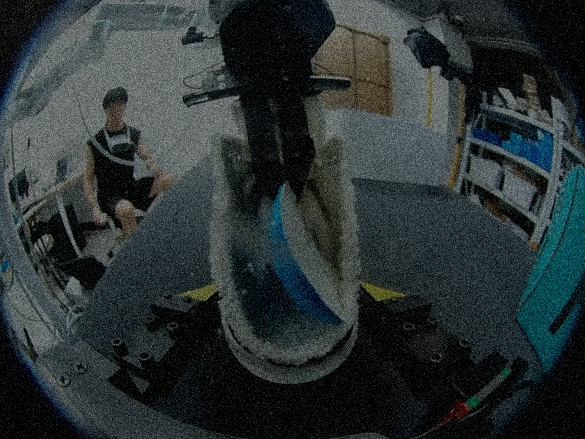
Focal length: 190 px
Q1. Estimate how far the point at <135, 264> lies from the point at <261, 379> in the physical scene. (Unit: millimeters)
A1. 158

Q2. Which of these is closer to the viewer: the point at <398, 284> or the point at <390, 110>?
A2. point at <398, 284>

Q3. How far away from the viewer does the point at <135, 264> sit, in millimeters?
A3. 139

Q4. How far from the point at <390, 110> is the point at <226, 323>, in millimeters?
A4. 1889

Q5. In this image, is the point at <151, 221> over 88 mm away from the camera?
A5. yes

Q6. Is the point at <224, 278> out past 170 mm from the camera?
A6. no

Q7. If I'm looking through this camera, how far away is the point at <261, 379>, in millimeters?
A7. 74

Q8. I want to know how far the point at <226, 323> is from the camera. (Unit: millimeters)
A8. 74

